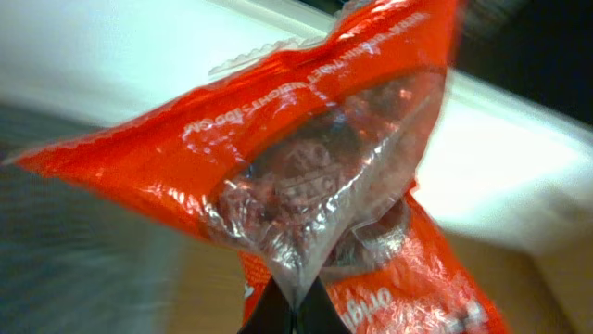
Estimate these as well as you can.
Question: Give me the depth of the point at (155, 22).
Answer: about 45.4 cm

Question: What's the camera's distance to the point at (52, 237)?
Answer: about 44.2 cm

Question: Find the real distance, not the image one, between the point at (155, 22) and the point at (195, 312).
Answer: about 46.3 cm

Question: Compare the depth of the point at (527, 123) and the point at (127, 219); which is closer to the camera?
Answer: the point at (127, 219)

